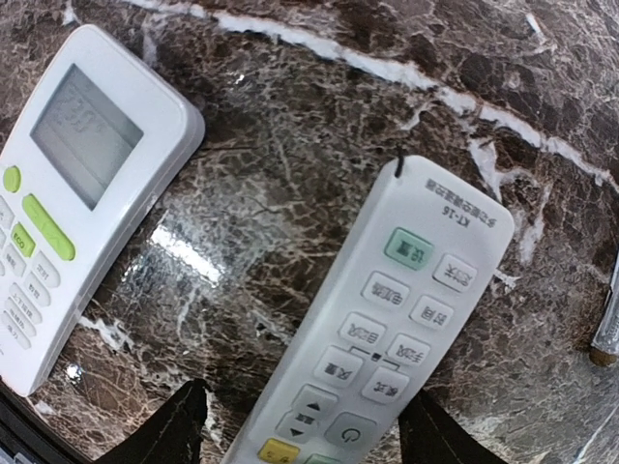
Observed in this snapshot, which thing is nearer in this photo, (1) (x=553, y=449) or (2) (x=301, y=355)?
(2) (x=301, y=355)

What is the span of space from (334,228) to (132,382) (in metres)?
0.09

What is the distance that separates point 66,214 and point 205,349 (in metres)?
0.06

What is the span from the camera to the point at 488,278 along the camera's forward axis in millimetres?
75

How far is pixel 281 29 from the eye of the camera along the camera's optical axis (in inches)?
3.25

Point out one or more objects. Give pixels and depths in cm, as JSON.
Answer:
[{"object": "white button remote", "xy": [387, 319], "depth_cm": 7.6}, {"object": "screen", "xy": [87, 135], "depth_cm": 7.5}]

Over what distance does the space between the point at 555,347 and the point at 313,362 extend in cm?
9.5

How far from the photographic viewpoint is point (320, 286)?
94 mm

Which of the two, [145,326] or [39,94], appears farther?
[145,326]

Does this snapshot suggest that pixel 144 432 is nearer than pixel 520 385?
Yes

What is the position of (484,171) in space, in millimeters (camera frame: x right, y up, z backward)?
(54, 18, -86)

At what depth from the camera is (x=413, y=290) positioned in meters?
0.07

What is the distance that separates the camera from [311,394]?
0.265 feet

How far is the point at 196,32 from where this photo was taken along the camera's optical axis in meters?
0.08

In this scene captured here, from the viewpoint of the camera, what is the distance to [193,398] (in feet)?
0.28

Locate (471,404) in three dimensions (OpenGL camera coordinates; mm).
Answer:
(63, -63, -99)

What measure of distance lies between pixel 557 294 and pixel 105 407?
0.18 metres

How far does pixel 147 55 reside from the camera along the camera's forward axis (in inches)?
3.35
